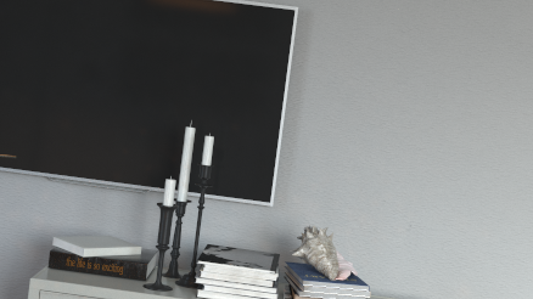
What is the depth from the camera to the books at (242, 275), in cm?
298.5
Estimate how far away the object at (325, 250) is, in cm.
297.5
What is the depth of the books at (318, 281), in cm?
297.5
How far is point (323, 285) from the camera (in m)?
2.968
